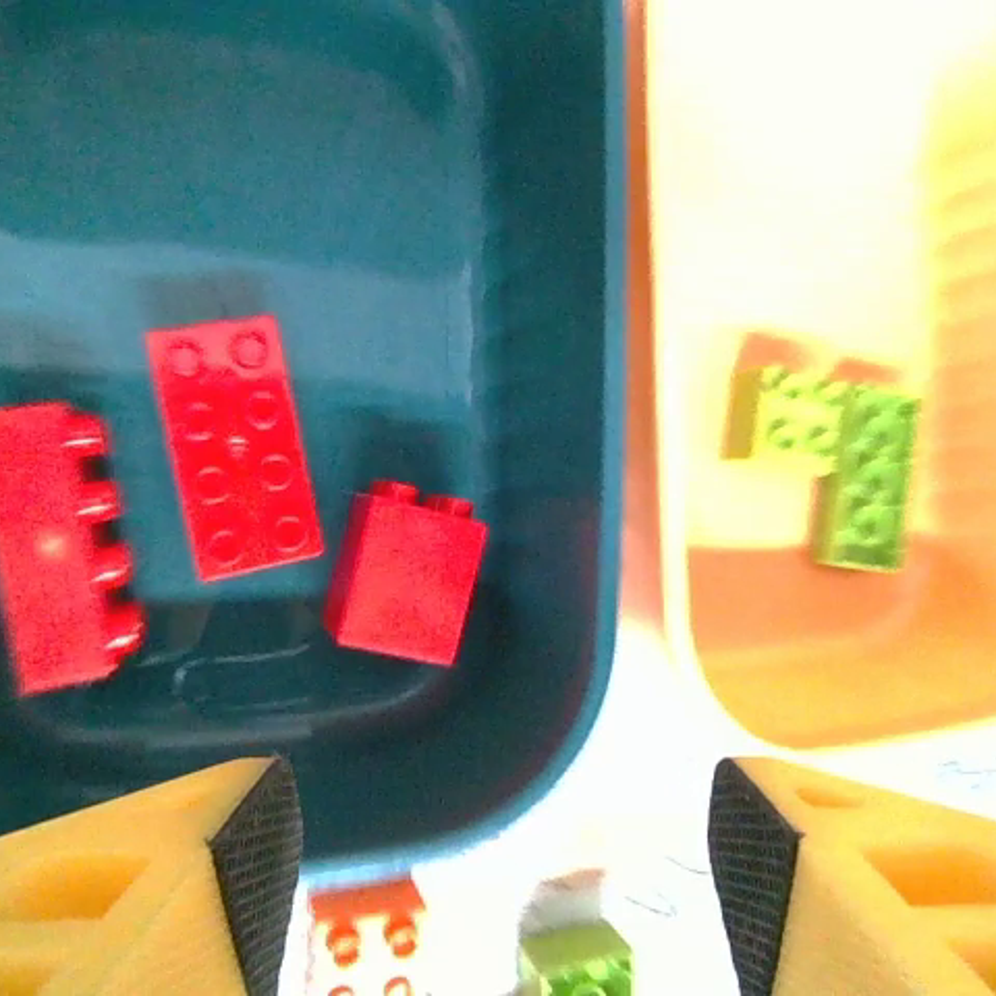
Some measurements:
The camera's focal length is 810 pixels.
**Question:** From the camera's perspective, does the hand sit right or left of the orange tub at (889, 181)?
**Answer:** left

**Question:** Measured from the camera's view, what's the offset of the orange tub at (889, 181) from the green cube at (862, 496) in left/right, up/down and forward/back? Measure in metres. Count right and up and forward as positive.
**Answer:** [0.017, 0.115, 0.013]

